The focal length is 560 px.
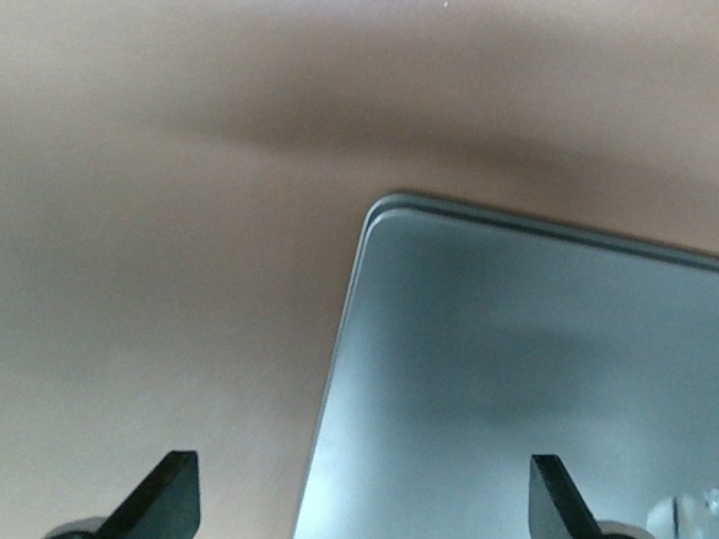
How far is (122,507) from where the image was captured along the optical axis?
0.408 feet

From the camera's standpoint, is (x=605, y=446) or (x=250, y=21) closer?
(x=250, y=21)

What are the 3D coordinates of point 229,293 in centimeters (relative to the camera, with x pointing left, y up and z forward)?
(4.1, -0.8, 18.3)

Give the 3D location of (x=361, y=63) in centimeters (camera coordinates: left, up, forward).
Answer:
(-0.1, 5.4, 14.7)

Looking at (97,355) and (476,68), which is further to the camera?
(97,355)

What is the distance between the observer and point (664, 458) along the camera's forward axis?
21.3 centimetres

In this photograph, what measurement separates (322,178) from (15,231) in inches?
3.64

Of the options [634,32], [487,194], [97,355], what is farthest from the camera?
[97,355]

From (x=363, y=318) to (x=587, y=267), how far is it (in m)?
0.073

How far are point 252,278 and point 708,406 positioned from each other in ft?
0.559

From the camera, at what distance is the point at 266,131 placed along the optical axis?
156 mm

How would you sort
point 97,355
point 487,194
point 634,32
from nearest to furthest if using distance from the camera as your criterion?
point 634,32, point 487,194, point 97,355

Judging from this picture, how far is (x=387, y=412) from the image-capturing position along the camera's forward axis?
7.89 inches

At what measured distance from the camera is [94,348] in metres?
0.194

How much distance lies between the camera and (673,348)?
7.33 inches

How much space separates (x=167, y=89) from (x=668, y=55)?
13.5 cm

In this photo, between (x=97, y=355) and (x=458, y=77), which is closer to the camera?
(x=458, y=77)

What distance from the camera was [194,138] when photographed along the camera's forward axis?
15.7 cm

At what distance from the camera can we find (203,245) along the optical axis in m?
0.174

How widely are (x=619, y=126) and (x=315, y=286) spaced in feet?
0.338

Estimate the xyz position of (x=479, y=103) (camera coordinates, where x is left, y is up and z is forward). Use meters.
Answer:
(-0.033, 0.046, 0.151)

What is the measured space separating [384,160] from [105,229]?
8.6cm

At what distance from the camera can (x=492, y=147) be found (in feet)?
0.517
